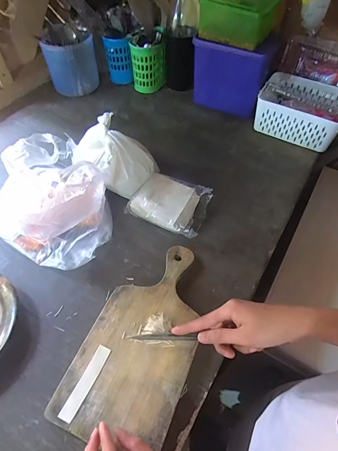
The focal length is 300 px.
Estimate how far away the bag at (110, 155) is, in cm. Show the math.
Edges: (85, 131), (140, 188)
True span ≈ 16.6 cm
Span in the image = sqrt((140 - 85)^2 + (188 - 131)^2) = 79 px
Distance = focal length * true span / span in the image = 300 * 16.6 / 79 = 63.0 cm
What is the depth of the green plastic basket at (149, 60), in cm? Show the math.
Edges: (139, 35), (146, 94)
True span ≈ 17.3 cm
Span in the image = sqrt((146 - 139)^2 + (94 - 35)^2) = 59 px
Distance = focal length * true span / span in the image = 300 * 17.3 / 59 = 88.0 cm
